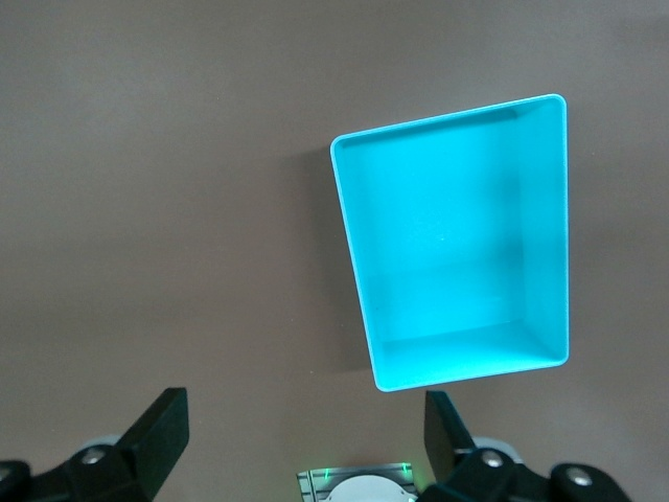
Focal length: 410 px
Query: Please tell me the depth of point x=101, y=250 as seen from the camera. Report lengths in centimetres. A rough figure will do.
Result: 57 centimetres
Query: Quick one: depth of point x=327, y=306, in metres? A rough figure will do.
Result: 0.59 metres
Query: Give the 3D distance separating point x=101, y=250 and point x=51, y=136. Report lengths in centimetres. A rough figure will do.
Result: 16 centimetres
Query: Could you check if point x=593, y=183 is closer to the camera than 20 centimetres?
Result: Nope
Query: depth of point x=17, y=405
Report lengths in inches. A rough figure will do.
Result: 26 inches
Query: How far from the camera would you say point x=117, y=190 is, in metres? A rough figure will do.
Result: 0.54 metres
